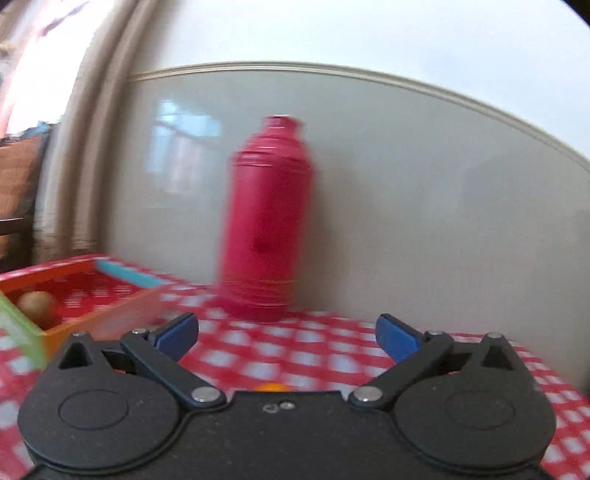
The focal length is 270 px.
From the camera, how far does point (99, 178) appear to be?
62.1cm

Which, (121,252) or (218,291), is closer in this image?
(218,291)

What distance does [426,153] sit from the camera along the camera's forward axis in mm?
516

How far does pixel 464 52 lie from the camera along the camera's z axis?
1.538 feet

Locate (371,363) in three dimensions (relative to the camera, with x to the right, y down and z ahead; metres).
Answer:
(0.123, 0.167, 0.369)

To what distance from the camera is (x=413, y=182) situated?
528 millimetres

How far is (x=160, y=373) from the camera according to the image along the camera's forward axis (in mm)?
62

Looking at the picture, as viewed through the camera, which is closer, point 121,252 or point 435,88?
point 435,88

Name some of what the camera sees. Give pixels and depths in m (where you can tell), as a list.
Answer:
- beige wall (423, 202): 0.527 m
- tall red thermos (267, 222): 0.422 m
- brown kiwi (34, 304)
- tray (111, 317): 0.269 m
- small orange fruit (270, 386)

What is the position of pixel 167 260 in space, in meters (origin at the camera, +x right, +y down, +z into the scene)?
(-0.304, 0.025, 0.646)

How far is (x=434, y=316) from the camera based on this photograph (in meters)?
0.541

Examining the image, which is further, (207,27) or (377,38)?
(207,27)

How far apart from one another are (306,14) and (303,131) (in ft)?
1.225

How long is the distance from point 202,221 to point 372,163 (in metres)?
0.401

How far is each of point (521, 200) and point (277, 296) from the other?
615 mm

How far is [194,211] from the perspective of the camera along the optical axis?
62.1 cm

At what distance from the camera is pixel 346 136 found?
545 millimetres

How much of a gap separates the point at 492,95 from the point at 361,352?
2.287 ft
